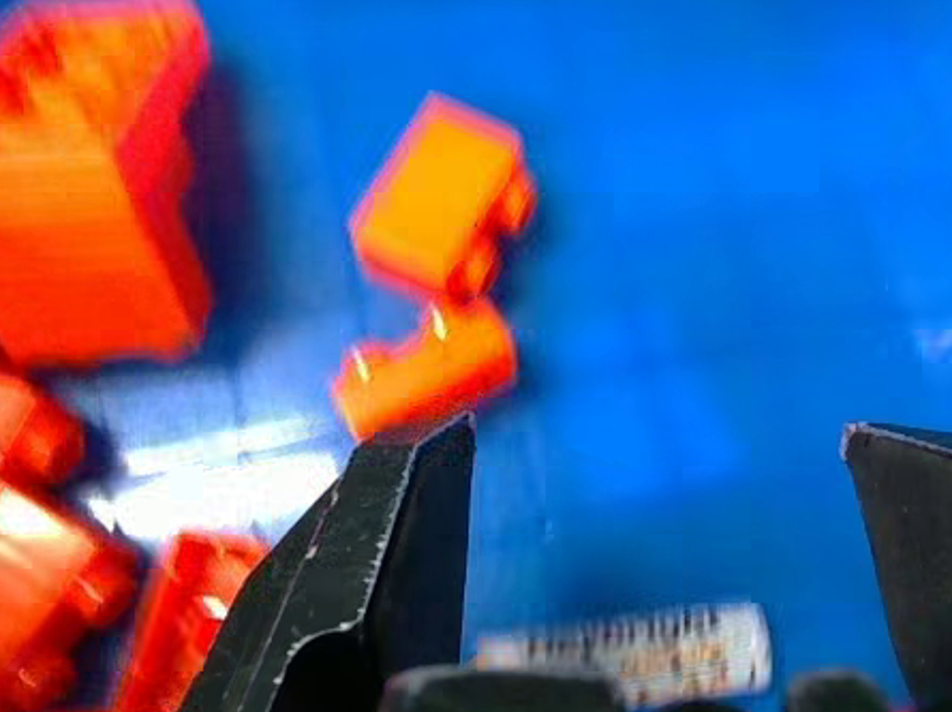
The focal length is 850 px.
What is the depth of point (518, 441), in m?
0.147
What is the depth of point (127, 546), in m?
0.134
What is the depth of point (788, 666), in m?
0.139
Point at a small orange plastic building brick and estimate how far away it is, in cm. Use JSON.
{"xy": [407, 388], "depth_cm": 13.5}
